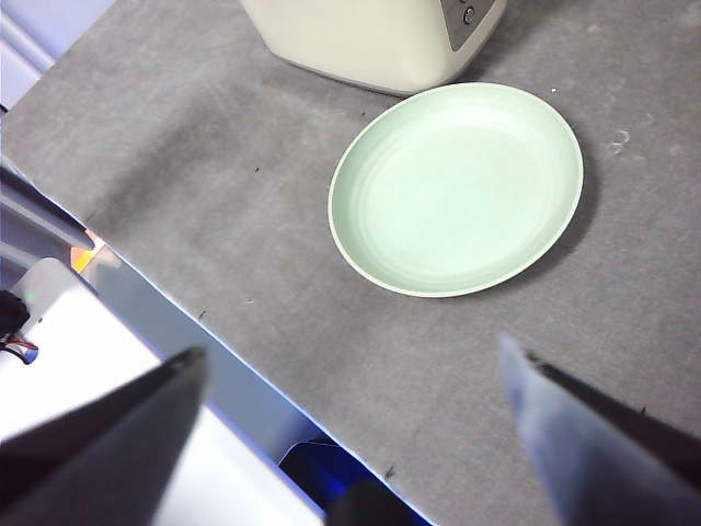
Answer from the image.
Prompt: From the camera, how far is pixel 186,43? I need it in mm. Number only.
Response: 646

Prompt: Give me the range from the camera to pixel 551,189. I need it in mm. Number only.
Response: 374

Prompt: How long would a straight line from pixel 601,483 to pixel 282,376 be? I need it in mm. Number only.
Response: 317

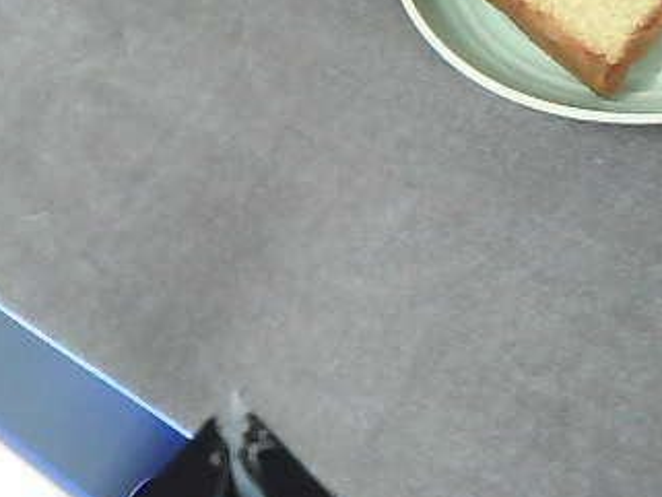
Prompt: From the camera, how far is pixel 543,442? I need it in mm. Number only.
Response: 318

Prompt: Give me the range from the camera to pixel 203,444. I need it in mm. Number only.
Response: 117

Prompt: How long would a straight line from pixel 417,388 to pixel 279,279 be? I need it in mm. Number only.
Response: 69

